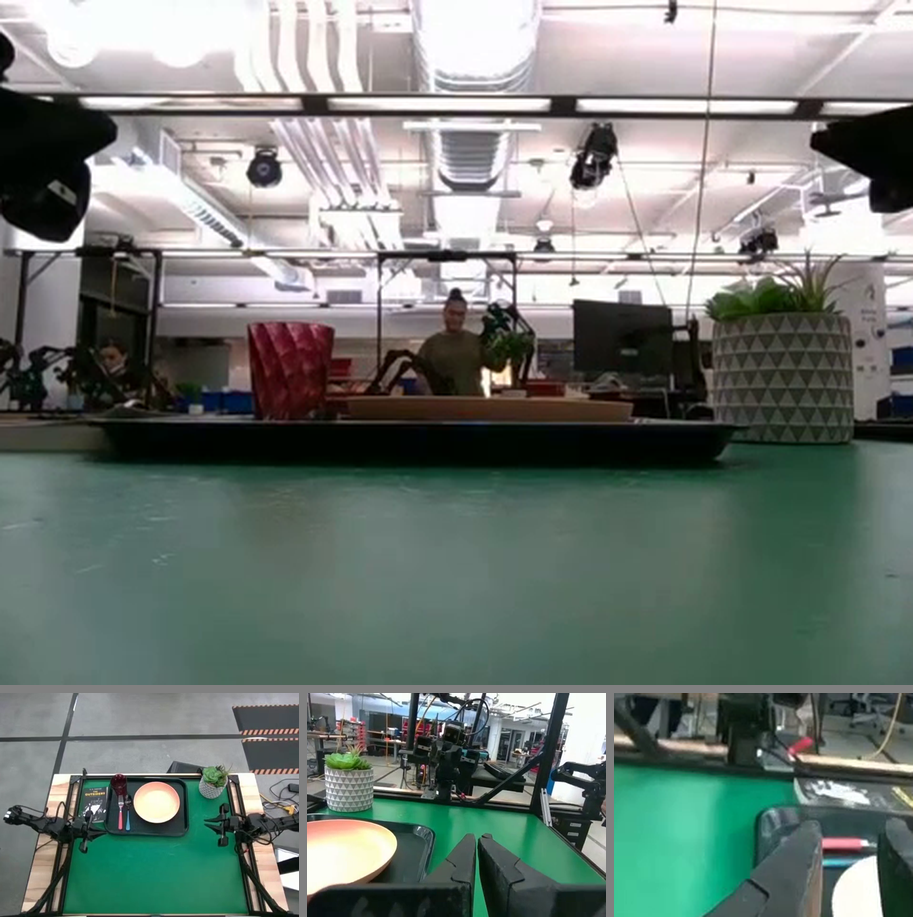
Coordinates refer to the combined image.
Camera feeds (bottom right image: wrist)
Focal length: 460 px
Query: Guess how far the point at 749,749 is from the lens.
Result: Estimated at 75.9 cm.
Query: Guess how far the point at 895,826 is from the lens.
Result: Estimated at 9.7 cm.
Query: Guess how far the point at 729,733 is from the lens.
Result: Estimated at 75.4 cm.
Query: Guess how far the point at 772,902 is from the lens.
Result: Estimated at 6.9 cm.
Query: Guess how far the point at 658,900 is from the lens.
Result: Estimated at 43.1 cm.
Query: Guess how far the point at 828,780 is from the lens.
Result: Estimated at 77.4 cm.
